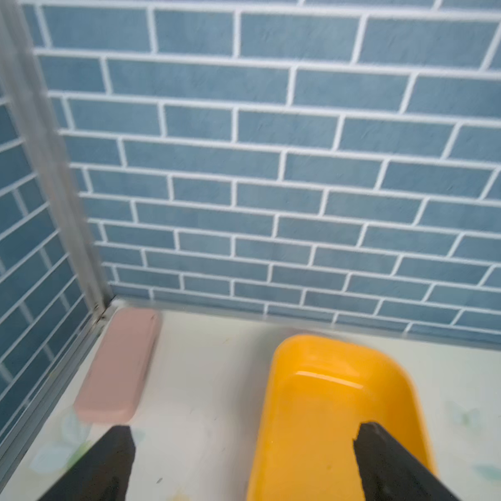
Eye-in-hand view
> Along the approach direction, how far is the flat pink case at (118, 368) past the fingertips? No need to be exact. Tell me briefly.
Something like 21 centimeters.
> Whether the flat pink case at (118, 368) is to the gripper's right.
no
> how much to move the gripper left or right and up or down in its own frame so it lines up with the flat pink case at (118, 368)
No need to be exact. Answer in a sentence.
The in-plane displacement from the gripper axis to the flat pink case at (118, 368) amounts to 17 centimeters left and 19 centimeters down.
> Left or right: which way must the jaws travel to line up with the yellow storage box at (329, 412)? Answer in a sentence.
Pretty sure it's right.
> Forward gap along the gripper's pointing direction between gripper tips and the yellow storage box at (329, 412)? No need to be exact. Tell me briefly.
Something like 18 centimeters.
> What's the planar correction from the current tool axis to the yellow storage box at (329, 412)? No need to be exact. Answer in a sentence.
The gripper should go 11 centimeters right and 23 centimeters down.
